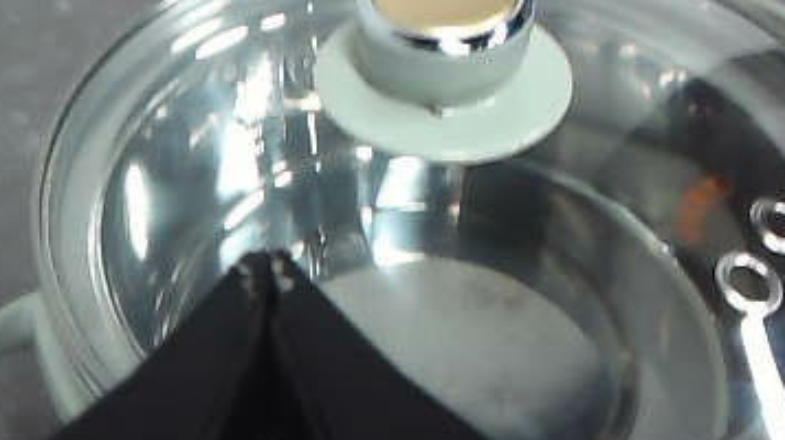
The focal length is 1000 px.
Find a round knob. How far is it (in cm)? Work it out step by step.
Pixel: (447, 16)
Endpoints: (359, 2), (525, 53)
Size in the image = √((525 − 359)² + (53 − 2)²) = 174 px
Real size ≈ 4.4 cm
Distance from the camera = focal length × real size ÷ size in the image = 1000 × 4.4 ÷ 174 = 25.3 cm
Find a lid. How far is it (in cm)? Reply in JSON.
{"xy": [607, 214], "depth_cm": 35.7}
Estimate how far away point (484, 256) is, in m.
0.385
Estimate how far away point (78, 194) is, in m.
0.304
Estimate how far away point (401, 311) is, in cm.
37.3
